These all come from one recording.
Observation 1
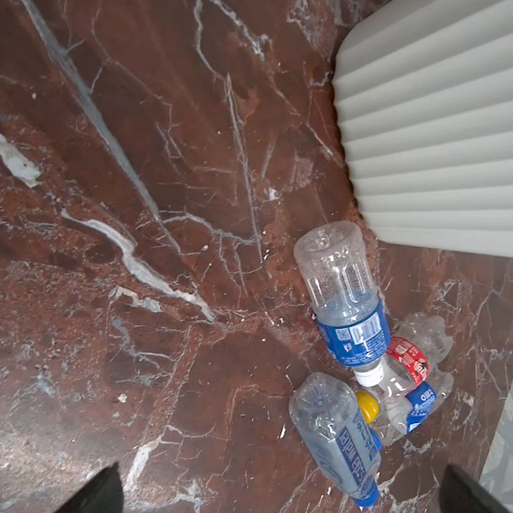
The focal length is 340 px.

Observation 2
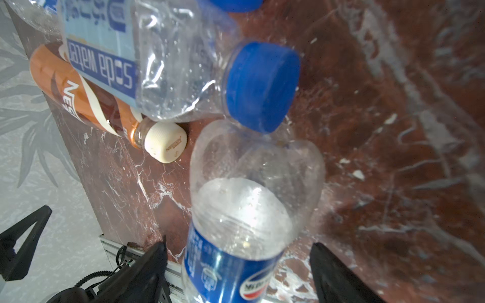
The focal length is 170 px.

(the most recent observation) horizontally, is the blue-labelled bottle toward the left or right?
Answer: left
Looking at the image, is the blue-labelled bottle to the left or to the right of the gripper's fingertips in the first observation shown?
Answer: right
